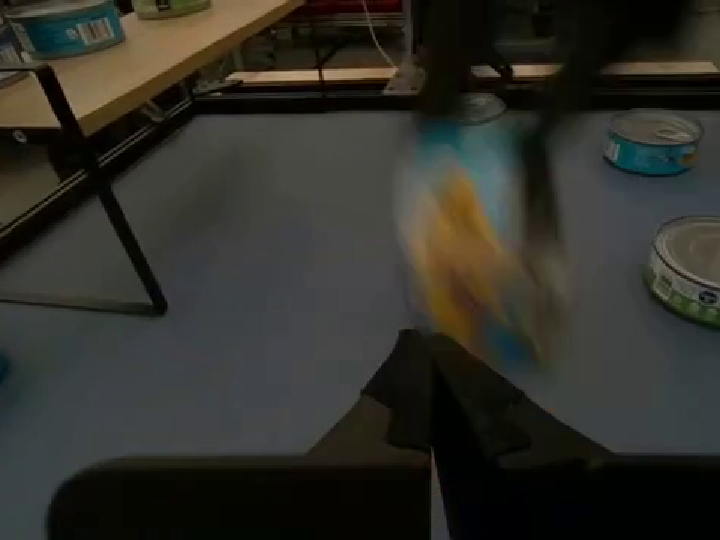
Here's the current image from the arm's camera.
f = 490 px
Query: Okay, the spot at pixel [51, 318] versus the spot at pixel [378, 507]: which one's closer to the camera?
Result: The spot at pixel [378, 507]
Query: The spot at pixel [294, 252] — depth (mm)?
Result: 416mm
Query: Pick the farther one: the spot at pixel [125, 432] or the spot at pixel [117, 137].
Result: The spot at pixel [117, 137]
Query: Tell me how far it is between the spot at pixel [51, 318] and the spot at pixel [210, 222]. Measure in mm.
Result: 152mm
